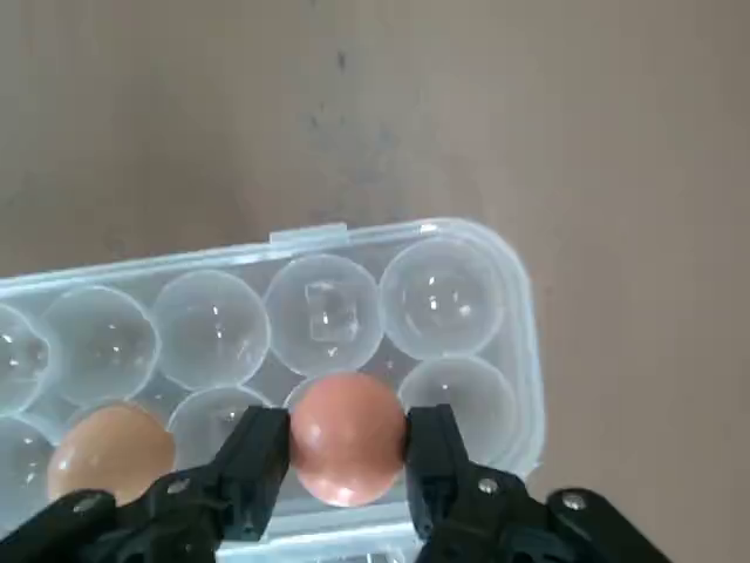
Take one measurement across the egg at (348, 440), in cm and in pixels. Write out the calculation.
True size: about 3.7 cm
Edges: (348, 373), (348, 506)
Size in pixels = 506 - 373 = 133 px
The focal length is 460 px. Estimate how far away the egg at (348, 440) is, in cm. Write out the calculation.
Distance = focal length * true size / size in pixels = 460 * 3.7 / 133 = 12.8 cm
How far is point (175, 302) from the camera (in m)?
0.188
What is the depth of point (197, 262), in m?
0.179
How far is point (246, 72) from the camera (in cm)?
20.8
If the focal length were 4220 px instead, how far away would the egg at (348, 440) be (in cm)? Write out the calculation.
Distance = focal length * true size / size in pixels = 4220 * 3.7 / 133 = 117.4 cm
